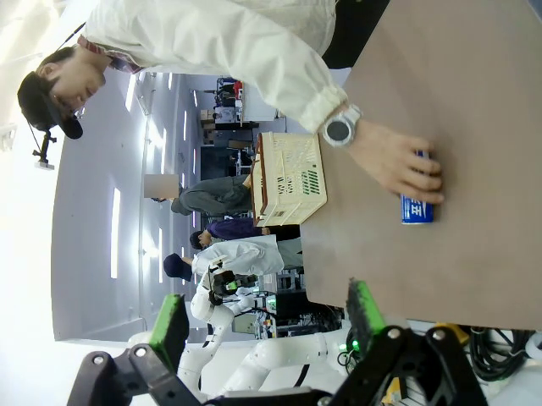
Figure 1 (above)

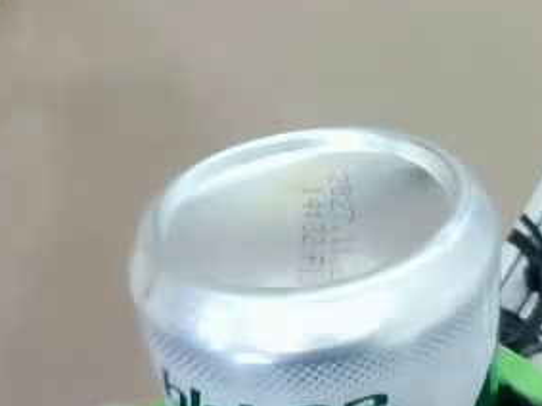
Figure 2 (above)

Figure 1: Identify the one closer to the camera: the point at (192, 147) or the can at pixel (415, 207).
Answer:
The can at pixel (415, 207)
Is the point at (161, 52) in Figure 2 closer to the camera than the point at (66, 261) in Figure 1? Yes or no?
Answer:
Yes
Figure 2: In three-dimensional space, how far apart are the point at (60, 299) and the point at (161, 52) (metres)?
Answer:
~0.15 meters
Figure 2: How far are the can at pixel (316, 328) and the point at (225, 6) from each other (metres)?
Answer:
~0.32 meters
